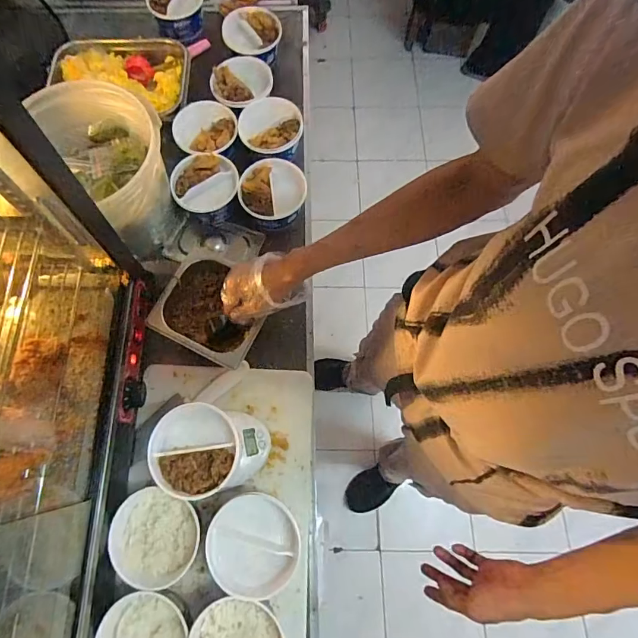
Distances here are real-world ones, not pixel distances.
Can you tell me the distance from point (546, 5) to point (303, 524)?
93.55 inches

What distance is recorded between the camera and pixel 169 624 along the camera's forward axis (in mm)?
580

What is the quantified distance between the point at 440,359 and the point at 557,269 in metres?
0.175

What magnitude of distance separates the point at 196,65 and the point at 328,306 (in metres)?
0.879

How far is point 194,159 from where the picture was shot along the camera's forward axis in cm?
77.3

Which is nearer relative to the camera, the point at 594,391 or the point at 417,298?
the point at 594,391

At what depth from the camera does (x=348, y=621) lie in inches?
52.67

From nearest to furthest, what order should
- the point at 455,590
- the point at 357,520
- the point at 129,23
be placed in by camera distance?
the point at 455,590 → the point at 129,23 → the point at 357,520

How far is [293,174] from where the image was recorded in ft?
2.529

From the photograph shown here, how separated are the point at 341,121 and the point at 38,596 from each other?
191.0 cm

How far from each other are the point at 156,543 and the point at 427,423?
43.2cm

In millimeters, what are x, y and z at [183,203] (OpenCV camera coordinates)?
(-254, -218, 750)

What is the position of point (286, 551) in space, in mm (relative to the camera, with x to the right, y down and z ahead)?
(-50, 321, 603)

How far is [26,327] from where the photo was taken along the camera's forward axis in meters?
0.596

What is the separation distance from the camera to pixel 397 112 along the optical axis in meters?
1.976

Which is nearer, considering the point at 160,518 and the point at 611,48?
the point at 611,48

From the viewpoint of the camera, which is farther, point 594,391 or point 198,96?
point 198,96

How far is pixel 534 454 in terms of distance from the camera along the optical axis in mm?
373

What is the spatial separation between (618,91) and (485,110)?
128 millimetres

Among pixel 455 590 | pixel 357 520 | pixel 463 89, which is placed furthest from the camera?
pixel 463 89

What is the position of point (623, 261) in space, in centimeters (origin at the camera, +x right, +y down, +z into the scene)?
(17.1, -3.4, 25.4)

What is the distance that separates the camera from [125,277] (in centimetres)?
62.6

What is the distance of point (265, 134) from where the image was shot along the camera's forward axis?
803 millimetres
